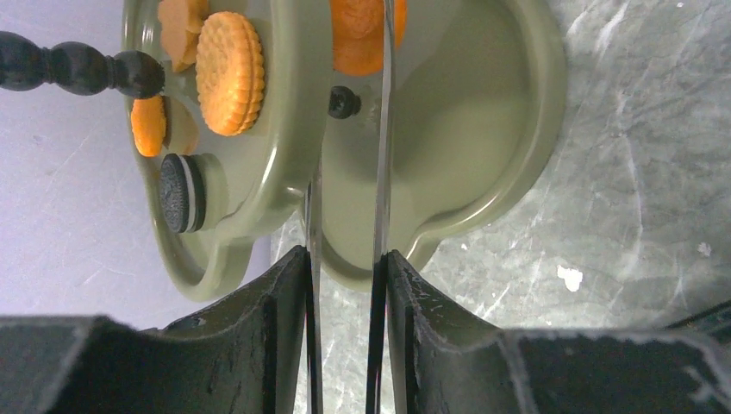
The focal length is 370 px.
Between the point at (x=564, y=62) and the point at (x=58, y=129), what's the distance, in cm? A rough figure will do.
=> 38
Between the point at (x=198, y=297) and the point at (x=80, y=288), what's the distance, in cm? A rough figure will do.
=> 23
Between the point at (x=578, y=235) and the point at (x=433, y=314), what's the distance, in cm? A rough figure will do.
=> 13
